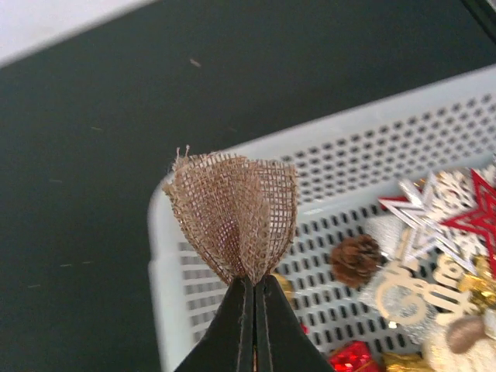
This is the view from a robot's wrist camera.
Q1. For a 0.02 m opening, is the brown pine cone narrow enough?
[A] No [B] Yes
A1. [A] No

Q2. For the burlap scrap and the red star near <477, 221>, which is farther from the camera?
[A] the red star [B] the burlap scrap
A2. [A] the red star

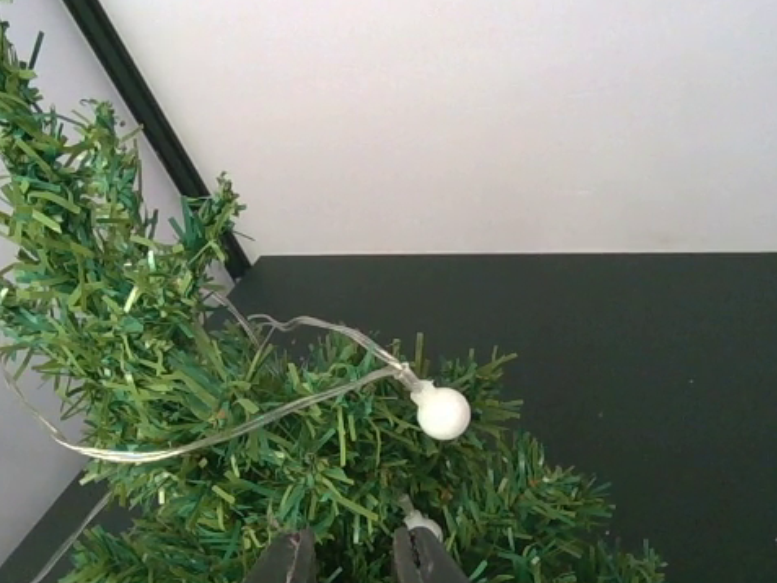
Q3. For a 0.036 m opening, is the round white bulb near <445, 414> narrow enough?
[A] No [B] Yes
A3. [B] Yes

